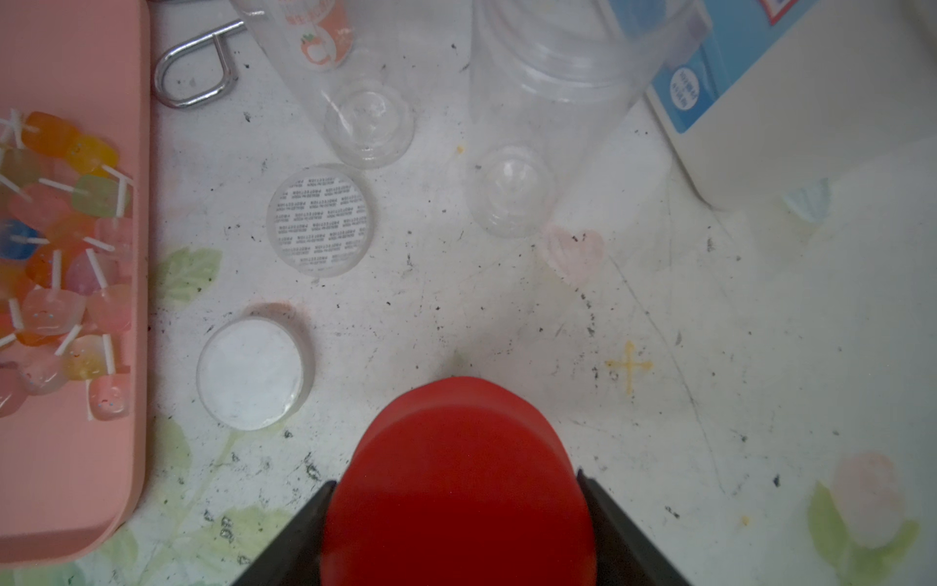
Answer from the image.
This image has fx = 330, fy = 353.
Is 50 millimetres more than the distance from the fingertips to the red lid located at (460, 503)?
Yep.
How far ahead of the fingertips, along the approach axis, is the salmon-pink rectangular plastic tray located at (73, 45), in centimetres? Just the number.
17.4
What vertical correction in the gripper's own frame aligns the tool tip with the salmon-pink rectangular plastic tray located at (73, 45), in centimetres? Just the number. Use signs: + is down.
-13.0
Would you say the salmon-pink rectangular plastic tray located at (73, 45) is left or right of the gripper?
left
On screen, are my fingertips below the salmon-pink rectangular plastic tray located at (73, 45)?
Yep.
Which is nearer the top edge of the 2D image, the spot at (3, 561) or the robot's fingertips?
The robot's fingertips.
